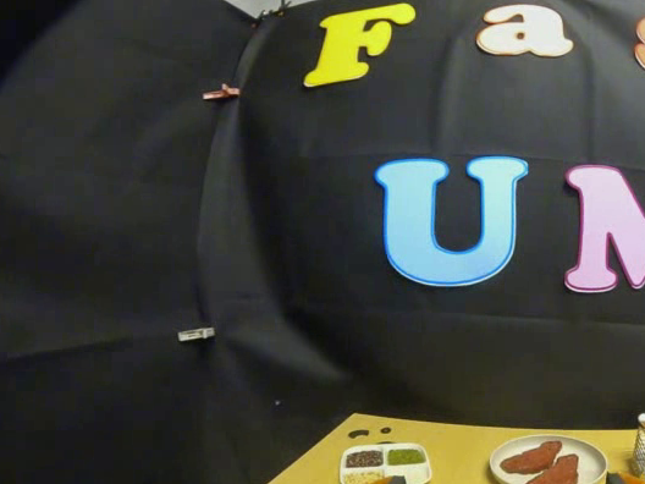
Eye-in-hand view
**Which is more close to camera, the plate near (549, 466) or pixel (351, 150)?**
the plate near (549, 466)

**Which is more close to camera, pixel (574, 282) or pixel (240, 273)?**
pixel (574, 282)

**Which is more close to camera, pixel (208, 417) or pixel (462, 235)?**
pixel (462, 235)

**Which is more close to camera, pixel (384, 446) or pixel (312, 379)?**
pixel (384, 446)

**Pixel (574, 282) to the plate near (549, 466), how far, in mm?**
424 mm

